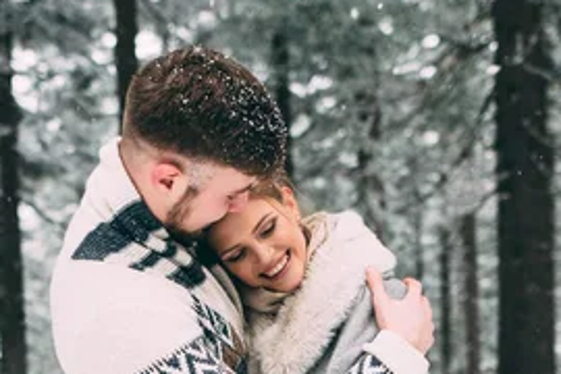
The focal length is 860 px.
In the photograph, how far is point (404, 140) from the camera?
11.8 metres

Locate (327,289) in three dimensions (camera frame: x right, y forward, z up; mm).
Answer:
(122, 2222, -268)

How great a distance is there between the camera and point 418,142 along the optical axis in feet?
39.2

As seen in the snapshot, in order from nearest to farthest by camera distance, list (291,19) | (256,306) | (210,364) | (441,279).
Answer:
(210,364)
(256,306)
(291,19)
(441,279)

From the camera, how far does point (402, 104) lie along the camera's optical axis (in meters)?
10.6

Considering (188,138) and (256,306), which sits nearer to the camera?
(188,138)

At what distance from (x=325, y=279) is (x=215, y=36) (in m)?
9.04

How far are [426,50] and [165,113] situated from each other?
31.1 feet

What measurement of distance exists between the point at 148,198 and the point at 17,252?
36.8ft

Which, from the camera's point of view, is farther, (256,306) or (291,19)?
(291,19)

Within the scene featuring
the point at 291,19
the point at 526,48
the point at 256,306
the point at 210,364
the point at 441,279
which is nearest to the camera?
the point at 210,364

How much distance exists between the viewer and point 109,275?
2.08m

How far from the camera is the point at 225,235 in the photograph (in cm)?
226

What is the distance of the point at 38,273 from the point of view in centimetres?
1547

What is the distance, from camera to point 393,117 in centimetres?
1067

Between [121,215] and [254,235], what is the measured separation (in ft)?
1.10

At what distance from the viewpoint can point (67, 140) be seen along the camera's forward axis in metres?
13.3

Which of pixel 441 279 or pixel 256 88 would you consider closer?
pixel 256 88

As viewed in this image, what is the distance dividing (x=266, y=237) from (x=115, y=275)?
16.0 inches

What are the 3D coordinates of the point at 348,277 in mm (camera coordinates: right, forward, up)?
(178, 2240, -237)

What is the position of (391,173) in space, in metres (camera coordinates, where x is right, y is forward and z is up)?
(1.49, 11.48, 0.18)

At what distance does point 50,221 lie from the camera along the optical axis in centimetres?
1225

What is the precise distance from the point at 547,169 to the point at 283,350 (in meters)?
6.82
